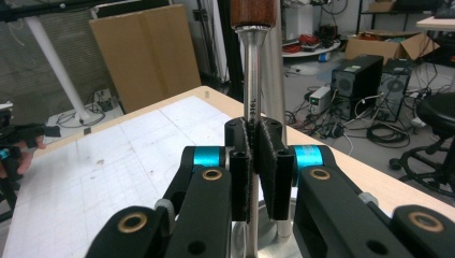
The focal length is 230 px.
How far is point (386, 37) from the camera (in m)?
2.25
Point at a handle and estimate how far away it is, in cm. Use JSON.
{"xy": [251, 12], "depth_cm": 9.2}
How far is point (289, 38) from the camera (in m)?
3.00
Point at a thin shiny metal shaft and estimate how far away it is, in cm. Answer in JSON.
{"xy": [251, 33], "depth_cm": 9.7}
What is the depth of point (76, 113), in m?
2.29
